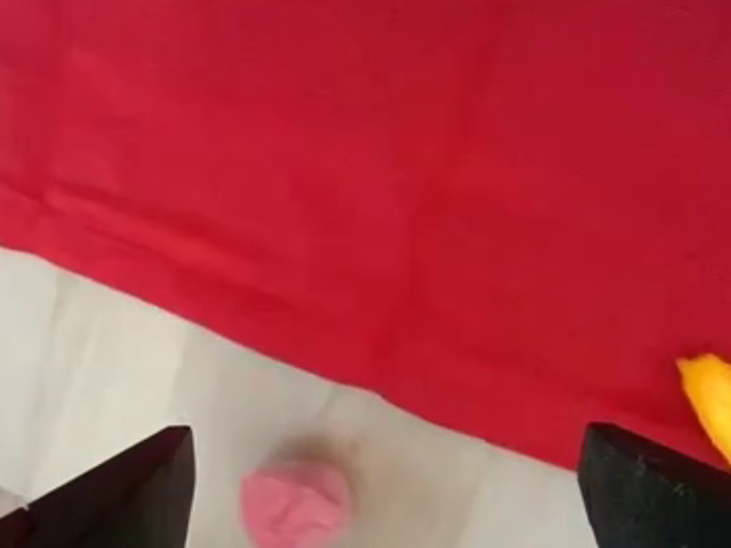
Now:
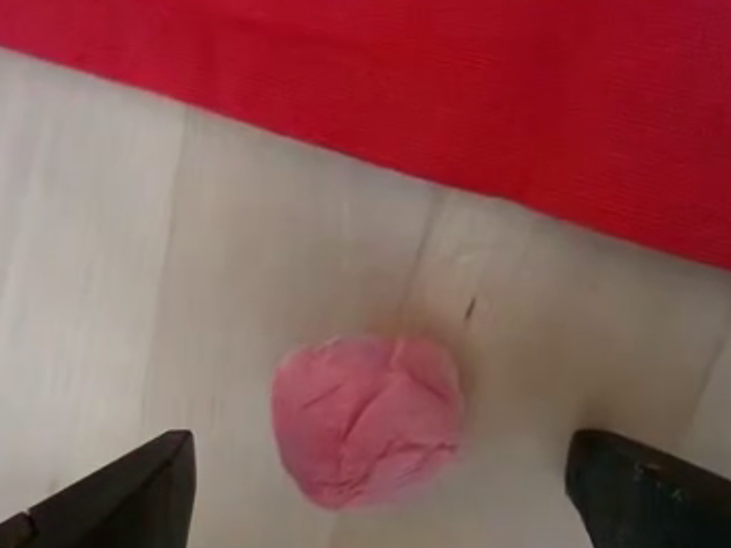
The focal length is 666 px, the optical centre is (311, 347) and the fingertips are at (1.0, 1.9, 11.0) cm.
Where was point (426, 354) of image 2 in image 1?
[329, 476]
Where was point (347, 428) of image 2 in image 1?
[283, 514]
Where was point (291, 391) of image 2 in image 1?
[251, 491]
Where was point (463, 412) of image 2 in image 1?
[349, 509]
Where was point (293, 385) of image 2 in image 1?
[253, 488]
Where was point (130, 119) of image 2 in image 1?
[155, 327]
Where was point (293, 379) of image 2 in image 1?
[252, 484]
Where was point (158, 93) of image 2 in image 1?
[175, 314]
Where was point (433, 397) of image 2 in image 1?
[330, 501]
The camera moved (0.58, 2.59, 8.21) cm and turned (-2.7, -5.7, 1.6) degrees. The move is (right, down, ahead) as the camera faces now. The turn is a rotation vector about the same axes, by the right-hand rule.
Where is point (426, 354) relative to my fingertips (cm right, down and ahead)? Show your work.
Same point in image 1: (329, 476)
Lens distortion: small
Corrected for the turn = (329, 476) rotated by (2.7, 5.7, -1.6) degrees = (398, 443)
Disparity in y = 443 - 354 = 89 px
Pixels from centre = 443 - 347 = 96 px
Depth = (focal length × move down - pixels from centre × move ahead) / disparity = (666 × 2.59 - 96 × 8.21) / 89 = (1724.94 - 788.16) / 89 = 936.78 / 89 = 10.5 cm
Right of the camera = (x - centre x) × depth / focal length = (426 - 311) × 10.5 / 666 = 1.8 cm
Down from the camera = (y - centre y) × depth / focal length = (354 - 347) × 10.5 / 666 = 0.1 cm
Offset = (right, down, depth) - fingertips = (1.8, 0.1, 10.5) - (1.0, 1.9, 11.0) = (0.8, -1.8, -0.5) cm
Would closing now pinch that exact spot? no
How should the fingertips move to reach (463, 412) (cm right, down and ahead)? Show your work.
Same point in image 1: (349, 509)
Lens distortion: small
Corrected for the turn = (349, 509) rotated by (2.7, 5.7, -1.6) degrees = (419, 476)
Disparity in y = 476 - 412 = 64 px
Pixels from centre = 476 - 347 = 129 px
Depth = (focal length × move down - pixels from centre × move ahead) / disparity = (666 × 2.59 - 129 × 8.21) / 64 = (1724.94 - 1059.09) / 64 = 665.85 / 64 = 10.4 cm
Right of the camera = (x - centre x) × depth / focal length = (463 - 311) × 10.4 / 666 = 2.4 cm
Down from the camera = (y - centre y) × depth / focal length = (412 - 347) × 10.4 / 666 = 1.0 cm
Offset = (right, down, depth) - fingertips = (2.4, 1.0, 10.4) - (1.0, 1.9, 11.0) = (1.4, -0.9, -0.6) cm
Would closing now pinch that exact spot? maybe
